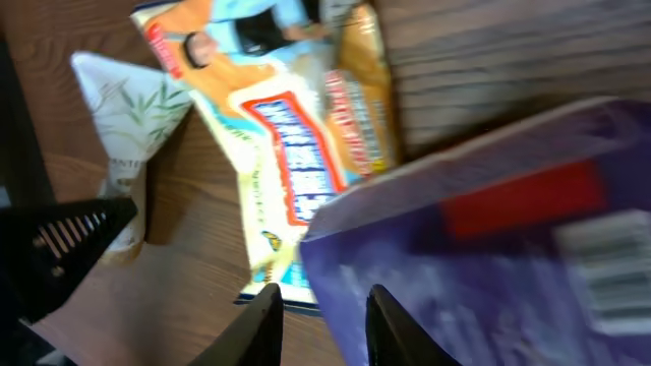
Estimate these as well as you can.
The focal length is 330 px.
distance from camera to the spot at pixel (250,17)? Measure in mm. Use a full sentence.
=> The range from the camera to the spot at pixel (250,17) is 144 mm.
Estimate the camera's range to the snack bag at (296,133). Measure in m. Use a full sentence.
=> In this image, the depth of the snack bag at (296,133) is roughly 0.169 m.
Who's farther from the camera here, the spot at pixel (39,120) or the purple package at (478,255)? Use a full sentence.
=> In terms of distance to the camera, between the spot at pixel (39,120) and the purple package at (478,255) the larger belongs to the spot at pixel (39,120).
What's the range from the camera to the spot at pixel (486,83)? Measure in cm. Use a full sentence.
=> The camera is separated from the spot at pixel (486,83) by 15.4 cm.
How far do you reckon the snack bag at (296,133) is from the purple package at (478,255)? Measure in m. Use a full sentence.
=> The actual distance between the snack bag at (296,133) and the purple package at (478,255) is close to 0.104 m.
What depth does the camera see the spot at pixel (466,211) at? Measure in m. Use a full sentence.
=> From the lens, the spot at pixel (466,211) is about 0.097 m away.
